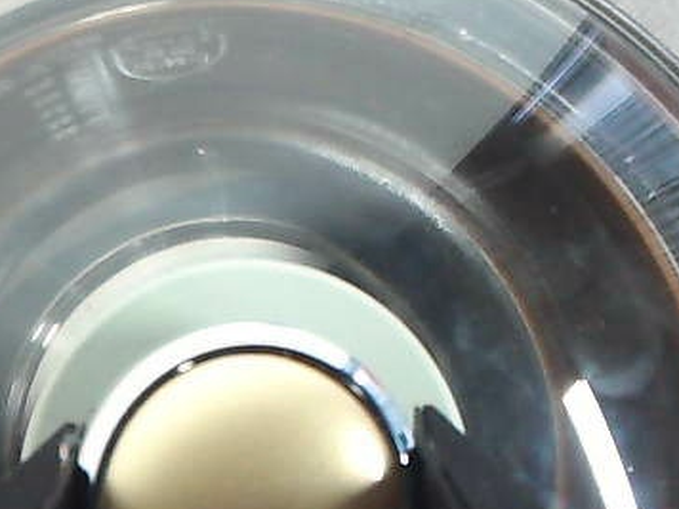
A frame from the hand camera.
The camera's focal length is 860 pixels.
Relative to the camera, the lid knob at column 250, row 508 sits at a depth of 10.4 cm.
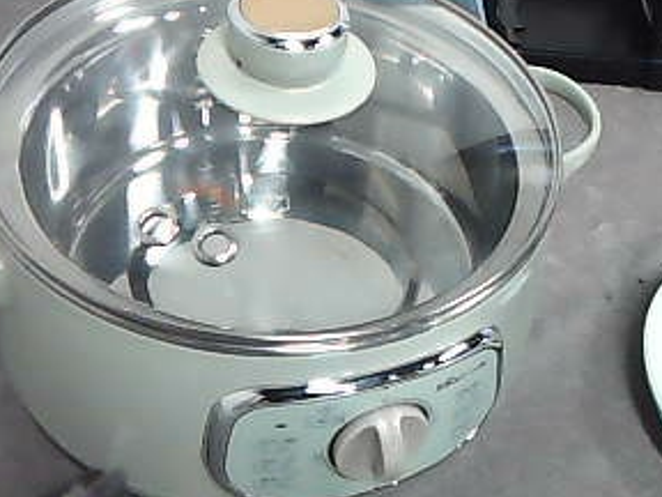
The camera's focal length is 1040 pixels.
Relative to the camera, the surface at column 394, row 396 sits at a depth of 39.1 cm.
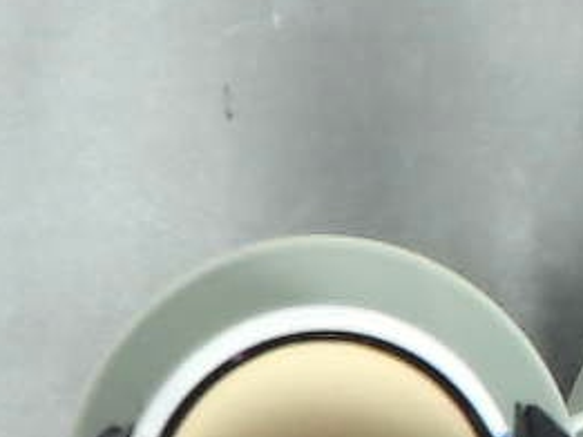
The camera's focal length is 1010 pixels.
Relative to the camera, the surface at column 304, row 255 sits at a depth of 11.9 cm.
